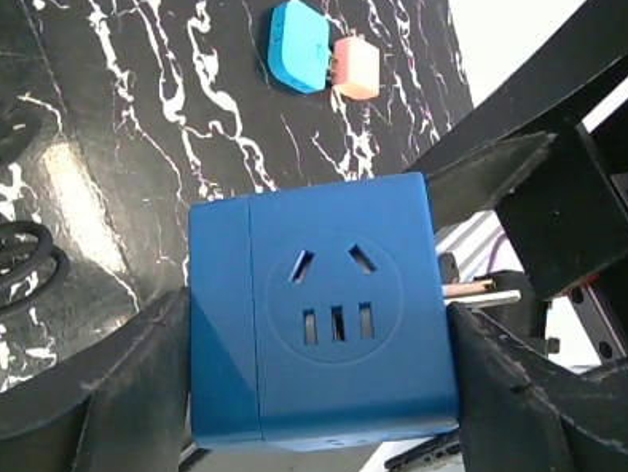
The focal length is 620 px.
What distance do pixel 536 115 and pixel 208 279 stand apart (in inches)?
3.92

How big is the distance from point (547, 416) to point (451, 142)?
0.367 ft

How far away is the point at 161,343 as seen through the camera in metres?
0.115

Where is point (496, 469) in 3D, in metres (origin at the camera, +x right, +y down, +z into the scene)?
(0.032, 0.041, 0.107)

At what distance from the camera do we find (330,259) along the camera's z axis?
0.143 metres

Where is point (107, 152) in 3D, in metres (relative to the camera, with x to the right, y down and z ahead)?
(-0.126, -0.051, 0.382)

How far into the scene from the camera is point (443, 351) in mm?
132

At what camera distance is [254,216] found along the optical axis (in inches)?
5.91

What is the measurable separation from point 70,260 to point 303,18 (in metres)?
0.270

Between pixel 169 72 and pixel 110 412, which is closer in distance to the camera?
pixel 110 412

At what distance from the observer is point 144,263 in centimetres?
39.7

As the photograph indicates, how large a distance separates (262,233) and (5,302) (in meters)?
0.239

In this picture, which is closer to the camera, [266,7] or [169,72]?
[169,72]

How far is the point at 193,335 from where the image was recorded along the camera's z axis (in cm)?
14.1

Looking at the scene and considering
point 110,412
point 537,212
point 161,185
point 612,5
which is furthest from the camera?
point 161,185

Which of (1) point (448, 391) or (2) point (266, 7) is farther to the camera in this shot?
(2) point (266, 7)

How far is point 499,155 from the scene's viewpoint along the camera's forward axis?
0.183 metres

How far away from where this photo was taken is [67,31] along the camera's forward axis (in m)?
0.366

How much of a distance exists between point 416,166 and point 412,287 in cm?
5.5

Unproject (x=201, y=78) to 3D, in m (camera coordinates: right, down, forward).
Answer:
(-0.079, -0.111, 0.440)

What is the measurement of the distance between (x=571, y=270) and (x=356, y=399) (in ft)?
0.341

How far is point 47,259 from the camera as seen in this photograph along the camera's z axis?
34.2 centimetres

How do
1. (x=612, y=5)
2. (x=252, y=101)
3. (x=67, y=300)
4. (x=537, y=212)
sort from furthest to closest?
(x=252, y=101), (x=67, y=300), (x=537, y=212), (x=612, y=5)
